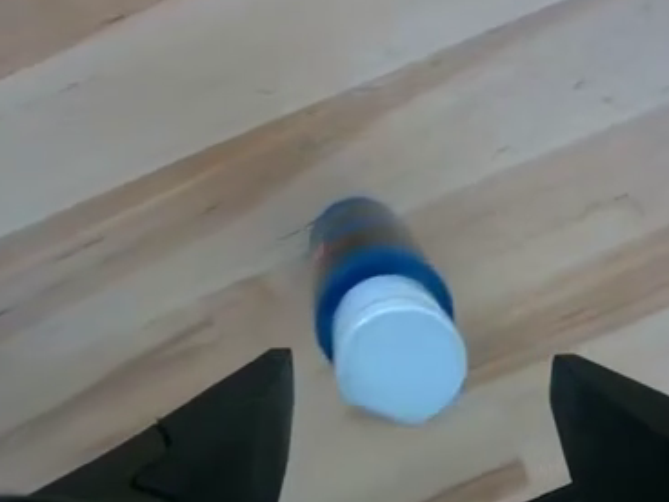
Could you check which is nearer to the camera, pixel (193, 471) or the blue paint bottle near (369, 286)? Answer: pixel (193, 471)
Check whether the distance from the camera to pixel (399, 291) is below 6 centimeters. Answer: no
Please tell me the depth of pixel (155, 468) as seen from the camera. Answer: 6.4 centimeters
